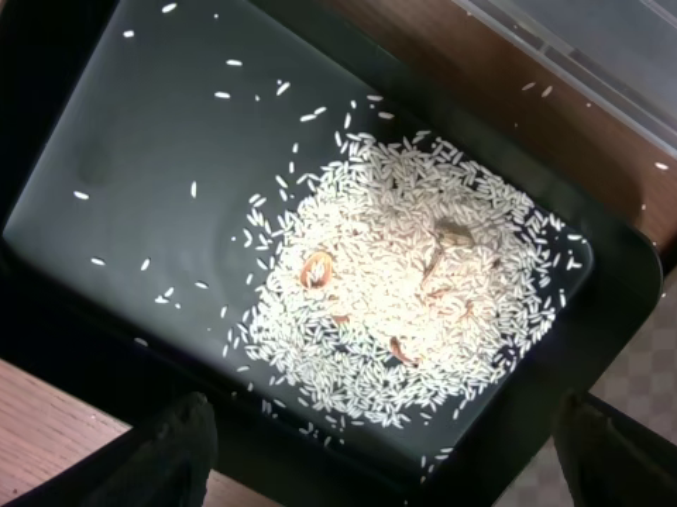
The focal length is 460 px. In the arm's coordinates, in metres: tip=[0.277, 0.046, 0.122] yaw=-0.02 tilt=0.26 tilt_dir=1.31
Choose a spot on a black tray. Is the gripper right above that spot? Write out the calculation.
Black tray: pixel (134, 128)
Going straight down, the gripper lands at: (363, 272)
Offset right in the image ≈ -0.103 m
Offset up in the image ≈ 0.066 m
Image right, in the arm's axes = (cos(yaw), sin(yaw)) = (cos(-0.02), sin(-0.02)) = (1.000, -0.020)
Image up, in the arm's axes = (-sin(yaw), cos(yaw)) = (0.020, 1.000)
Move = offset right × image right + offset up × image up = -0.103 × (1.000, -0.020) + 0.066 × (0.020, 1.000) = (-0.102, 0.068) m
Goal = tip + move = (0.277, 0.046) + (-0.102, 0.068) = (0.175, 0.114) m
Length of the move = √((-0.102)² + 0.068²) = 0.123 m
Lined up (within 0.02 m)? 0.123 ≥ 0.02, so no
